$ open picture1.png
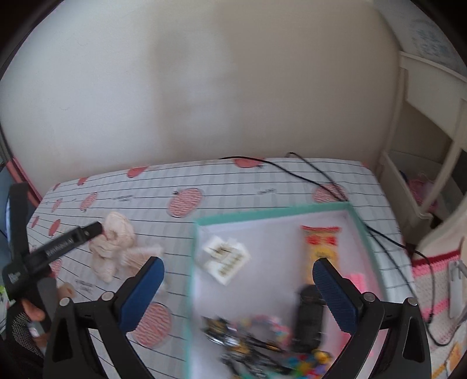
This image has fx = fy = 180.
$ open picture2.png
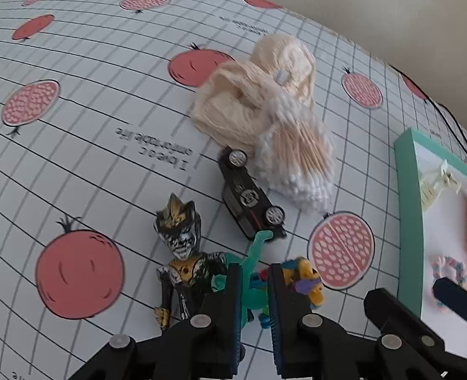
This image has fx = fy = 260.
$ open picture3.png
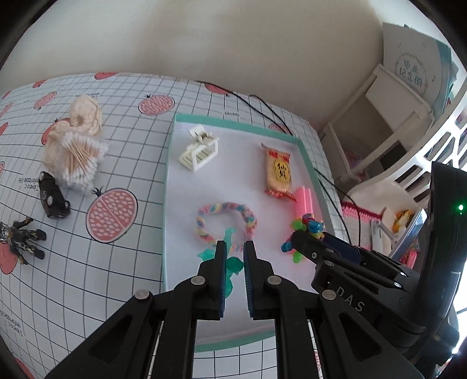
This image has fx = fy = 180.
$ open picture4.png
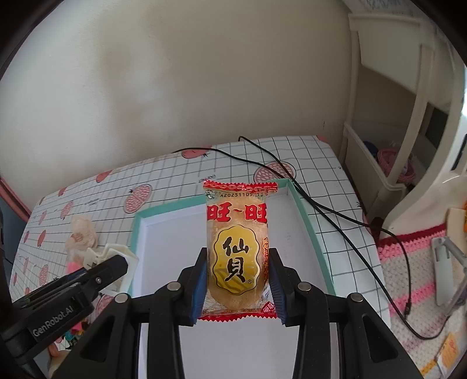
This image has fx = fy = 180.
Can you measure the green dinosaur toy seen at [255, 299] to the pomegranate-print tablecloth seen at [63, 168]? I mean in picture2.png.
6.7 inches.
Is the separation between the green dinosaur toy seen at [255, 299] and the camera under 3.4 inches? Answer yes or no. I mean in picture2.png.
No.
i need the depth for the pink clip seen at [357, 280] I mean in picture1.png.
6.3 inches.
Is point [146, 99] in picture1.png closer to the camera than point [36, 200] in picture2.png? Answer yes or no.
No.
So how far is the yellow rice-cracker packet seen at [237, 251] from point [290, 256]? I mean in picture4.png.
4.6 inches.
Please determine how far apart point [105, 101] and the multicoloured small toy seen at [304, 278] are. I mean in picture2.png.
8.4 inches.
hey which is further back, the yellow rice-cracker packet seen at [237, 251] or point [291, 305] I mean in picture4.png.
The yellow rice-cracker packet seen at [237, 251].
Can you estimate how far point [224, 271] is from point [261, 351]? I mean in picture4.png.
4.9 inches.
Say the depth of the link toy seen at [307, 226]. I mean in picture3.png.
6.3 inches.
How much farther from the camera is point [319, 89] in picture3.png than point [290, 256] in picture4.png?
7.6 inches.
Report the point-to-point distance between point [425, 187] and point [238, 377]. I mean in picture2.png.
9.6 inches.
